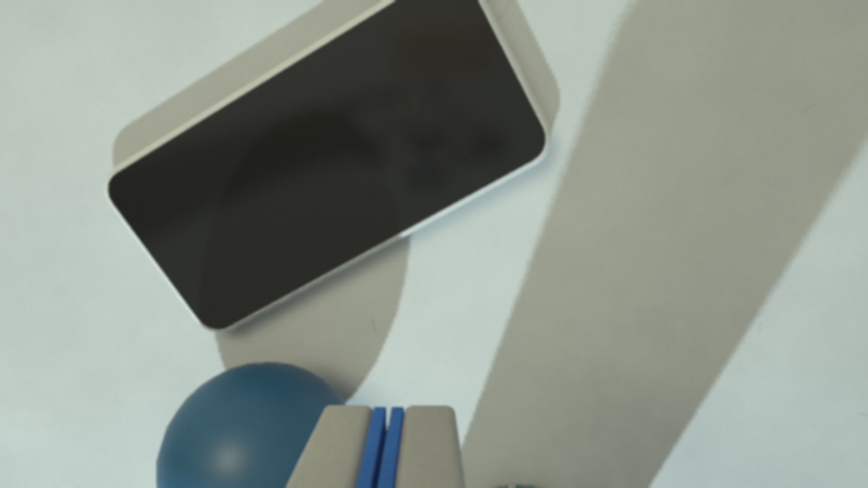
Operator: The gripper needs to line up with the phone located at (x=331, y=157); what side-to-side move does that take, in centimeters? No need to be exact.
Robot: left by 3
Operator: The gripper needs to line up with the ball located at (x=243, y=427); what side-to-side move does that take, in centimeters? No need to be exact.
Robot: left by 5
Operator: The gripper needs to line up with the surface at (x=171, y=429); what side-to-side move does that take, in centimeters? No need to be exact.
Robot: left by 8
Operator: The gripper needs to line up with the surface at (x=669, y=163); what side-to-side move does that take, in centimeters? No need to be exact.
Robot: right by 9
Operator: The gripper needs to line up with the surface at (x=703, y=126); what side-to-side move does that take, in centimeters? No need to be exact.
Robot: right by 10
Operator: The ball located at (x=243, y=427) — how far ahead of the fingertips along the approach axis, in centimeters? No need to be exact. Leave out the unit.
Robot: 7
